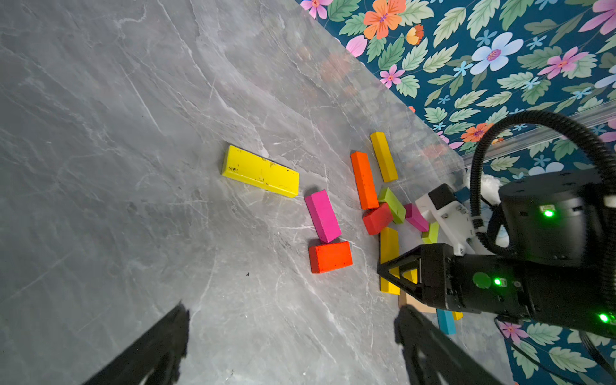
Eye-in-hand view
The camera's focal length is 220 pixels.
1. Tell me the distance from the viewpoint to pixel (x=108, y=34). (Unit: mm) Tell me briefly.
Along the camera's viewing axis, pixel (x=108, y=34) is 196 mm out.
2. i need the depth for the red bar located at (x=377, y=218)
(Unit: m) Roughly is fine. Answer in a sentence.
The red bar located at (x=377, y=218) sits 0.34 m from the camera.
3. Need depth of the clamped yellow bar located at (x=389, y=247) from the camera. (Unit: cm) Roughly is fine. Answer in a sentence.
The distance between the lens and the clamped yellow bar located at (x=389, y=247) is 34 cm.
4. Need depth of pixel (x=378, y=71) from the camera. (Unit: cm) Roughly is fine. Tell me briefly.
Looking through the camera, pixel (x=378, y=71) is about 52 cm away.
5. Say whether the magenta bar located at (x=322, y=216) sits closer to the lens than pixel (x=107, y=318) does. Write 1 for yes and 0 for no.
0
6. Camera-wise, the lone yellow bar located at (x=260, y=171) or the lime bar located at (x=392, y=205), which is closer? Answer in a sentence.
The lone yellow bar located at (x=260, y=171) and the lime bar located at (x=392, y=205) differ in depth, and the closer of them is the lone yellow bar.
